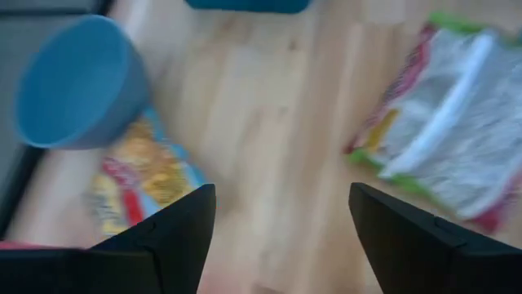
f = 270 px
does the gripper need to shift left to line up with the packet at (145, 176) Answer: Yes
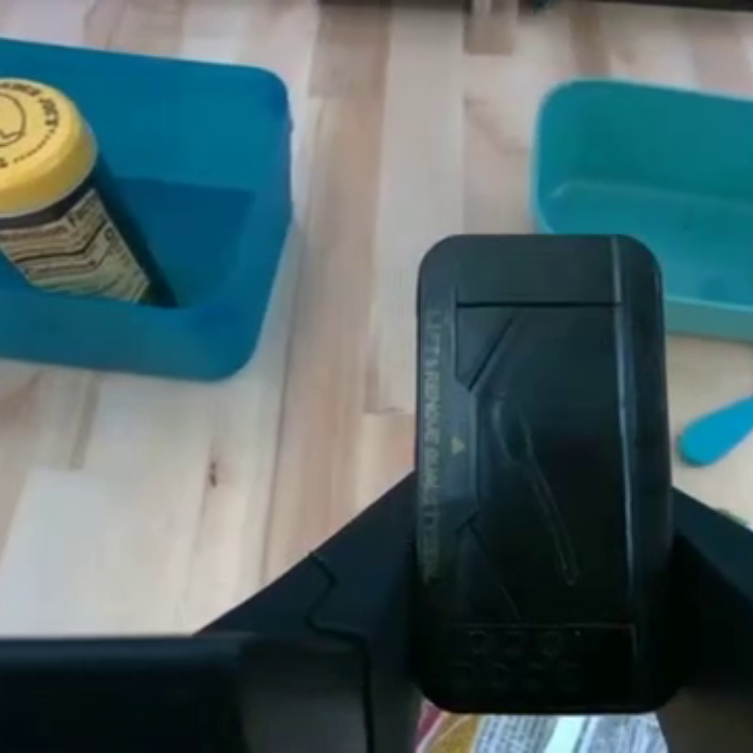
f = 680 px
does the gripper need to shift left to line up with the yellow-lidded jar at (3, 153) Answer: Yes
